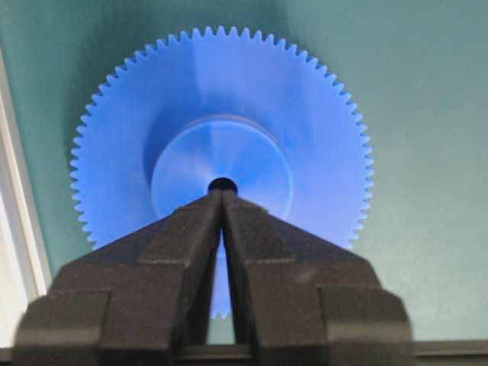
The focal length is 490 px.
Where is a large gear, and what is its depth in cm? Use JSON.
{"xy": [228, 99], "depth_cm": 19.7}
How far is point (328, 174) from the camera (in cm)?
20.7
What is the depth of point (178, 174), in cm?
19.7
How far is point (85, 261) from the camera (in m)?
0.09
